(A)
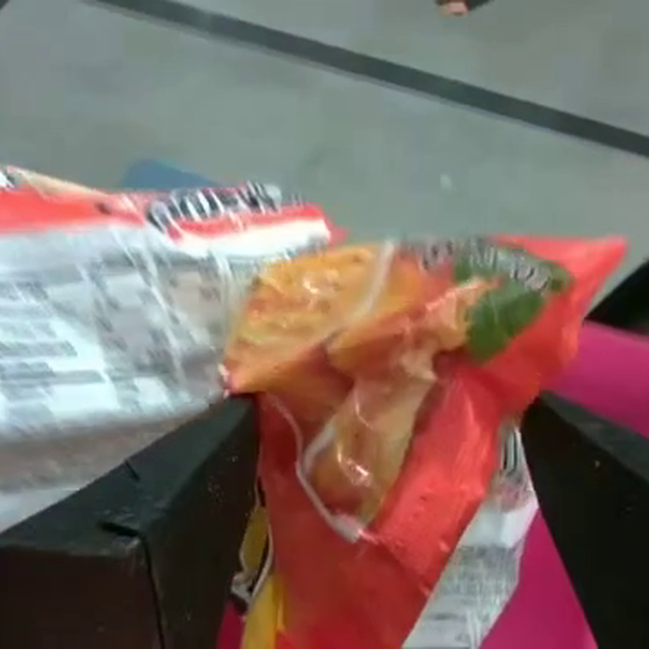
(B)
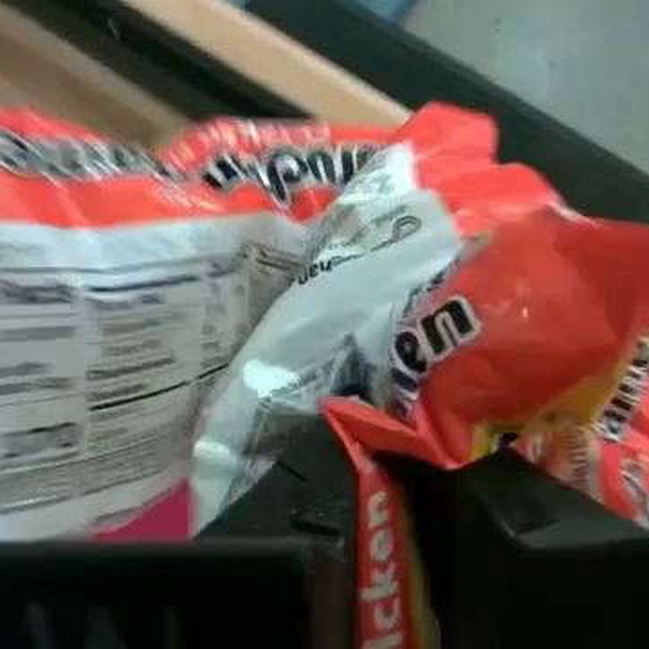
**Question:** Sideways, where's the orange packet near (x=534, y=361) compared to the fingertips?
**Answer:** right 0.6 inches

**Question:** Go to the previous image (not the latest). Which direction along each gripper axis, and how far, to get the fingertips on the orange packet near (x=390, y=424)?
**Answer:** left 0.1 inches / up 0.2 inches / back 0.3 inches

